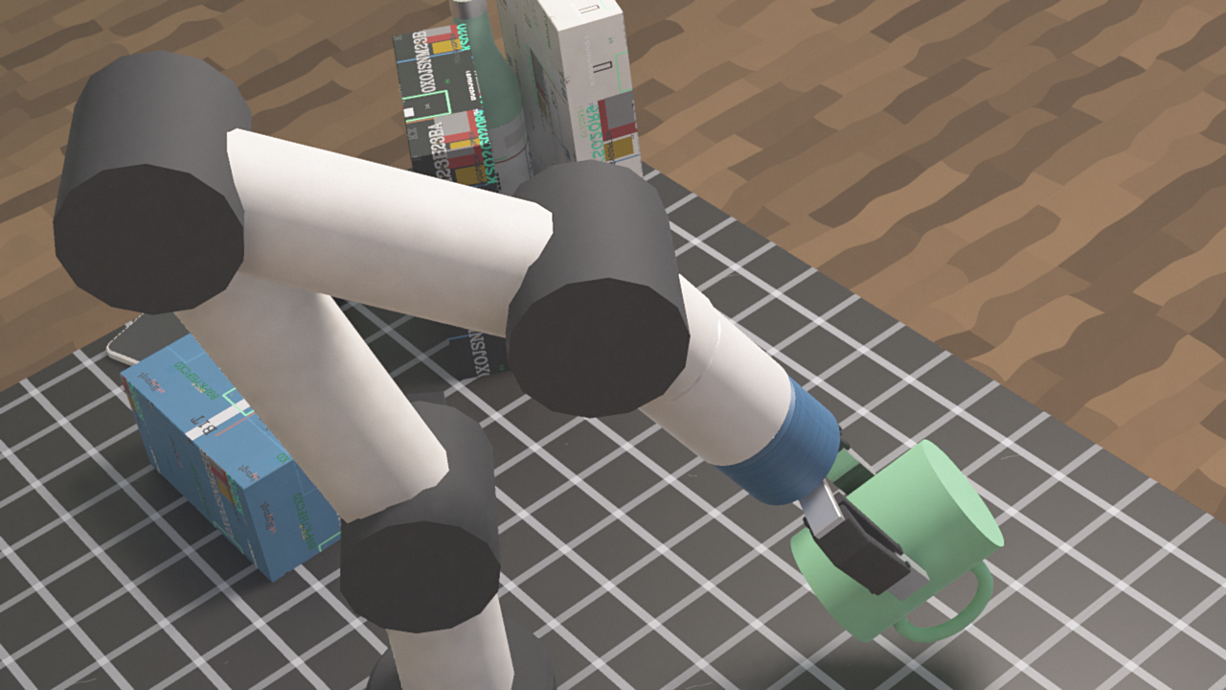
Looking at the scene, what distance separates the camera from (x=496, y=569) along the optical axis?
1258 millimetres

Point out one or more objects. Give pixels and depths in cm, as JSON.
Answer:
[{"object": "box", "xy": [227, 459], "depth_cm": 149.8}]

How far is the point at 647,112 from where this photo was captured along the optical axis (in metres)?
3.361

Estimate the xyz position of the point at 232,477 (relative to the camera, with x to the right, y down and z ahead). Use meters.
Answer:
(-0.271, 0.094, 1.483)

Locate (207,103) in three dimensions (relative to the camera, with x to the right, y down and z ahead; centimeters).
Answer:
(-21.6, -12.9, 110.7)

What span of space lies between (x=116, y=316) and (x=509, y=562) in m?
1.728

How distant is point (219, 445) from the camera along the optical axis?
1.511 metres

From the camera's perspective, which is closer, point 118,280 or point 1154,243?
point 118,280

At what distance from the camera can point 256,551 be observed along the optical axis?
1.529 m

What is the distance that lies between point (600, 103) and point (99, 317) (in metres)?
1.694

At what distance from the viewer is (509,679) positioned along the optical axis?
1.385 metres

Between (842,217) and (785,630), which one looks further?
(842,217)

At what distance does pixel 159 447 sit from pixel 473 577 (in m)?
0.435

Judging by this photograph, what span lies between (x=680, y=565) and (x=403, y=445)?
1.124 feet

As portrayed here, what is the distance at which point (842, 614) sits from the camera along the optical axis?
1326 mm

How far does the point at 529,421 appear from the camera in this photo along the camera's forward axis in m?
1.640

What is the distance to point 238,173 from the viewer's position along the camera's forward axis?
1.088 m

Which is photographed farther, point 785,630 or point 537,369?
point 785,630
